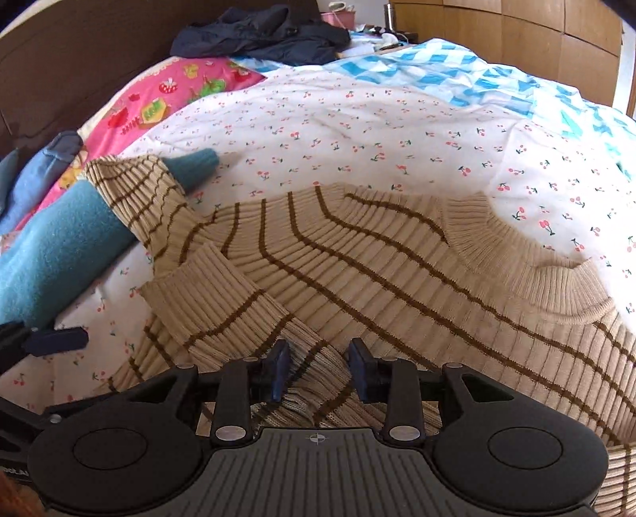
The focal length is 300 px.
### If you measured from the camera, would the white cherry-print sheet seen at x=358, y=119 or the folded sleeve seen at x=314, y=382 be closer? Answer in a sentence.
Of the white cherry-print sheet seen at x=358, y=119 and the folded sleeve seen at x=314, y=382, the shallower in depth is the folded sleeve.

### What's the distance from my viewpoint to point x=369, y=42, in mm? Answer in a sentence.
From the viewpoint of this photo, point x=369, y=42 is 842 mm away.

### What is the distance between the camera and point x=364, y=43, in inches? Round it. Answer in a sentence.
Along the camera's viewing axis, point x=364, y=43 is 32 in out.

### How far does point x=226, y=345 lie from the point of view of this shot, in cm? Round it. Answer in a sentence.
From where the picture was taken, point x=226, y=345 is about 16 cm away.

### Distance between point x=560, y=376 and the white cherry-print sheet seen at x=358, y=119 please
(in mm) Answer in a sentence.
A straight line from point x=560, y=376 to the white cherry-print sheet seen at x=358, y=119 would be 386 mm long.

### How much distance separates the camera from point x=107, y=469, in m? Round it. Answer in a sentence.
Point x=107, y=469 lies at roughly 0.04 m from the camera.

